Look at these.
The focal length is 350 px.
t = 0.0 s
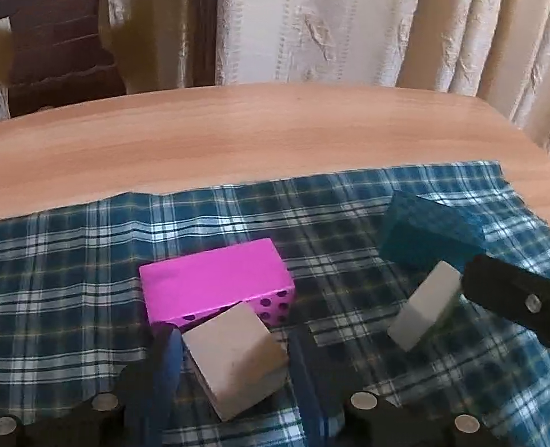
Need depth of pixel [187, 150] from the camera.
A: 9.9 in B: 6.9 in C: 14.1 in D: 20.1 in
A
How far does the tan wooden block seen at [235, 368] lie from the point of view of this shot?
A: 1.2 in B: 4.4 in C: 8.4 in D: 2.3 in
B
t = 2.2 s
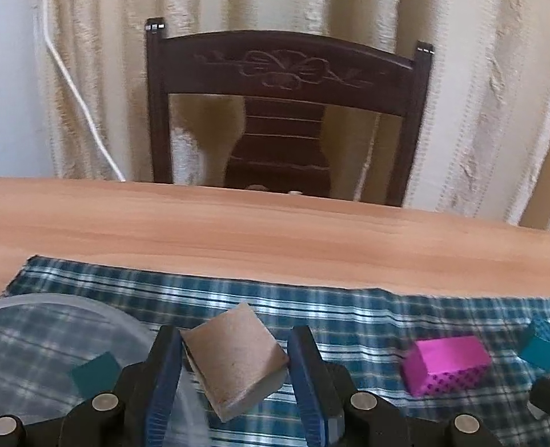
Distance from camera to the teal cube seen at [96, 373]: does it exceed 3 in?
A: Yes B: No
A
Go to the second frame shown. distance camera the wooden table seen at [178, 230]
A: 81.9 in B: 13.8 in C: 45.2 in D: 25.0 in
B
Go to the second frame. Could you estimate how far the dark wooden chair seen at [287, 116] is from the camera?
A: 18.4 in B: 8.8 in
A
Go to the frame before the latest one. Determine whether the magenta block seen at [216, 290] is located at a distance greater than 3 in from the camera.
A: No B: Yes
B
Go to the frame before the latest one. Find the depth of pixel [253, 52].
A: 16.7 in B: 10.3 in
A
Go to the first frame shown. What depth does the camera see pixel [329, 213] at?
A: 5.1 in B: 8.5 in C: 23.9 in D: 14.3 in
B
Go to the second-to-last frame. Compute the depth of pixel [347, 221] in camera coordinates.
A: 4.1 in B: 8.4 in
B
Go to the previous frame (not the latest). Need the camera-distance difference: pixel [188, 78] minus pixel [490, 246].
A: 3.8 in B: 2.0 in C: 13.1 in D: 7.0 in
D
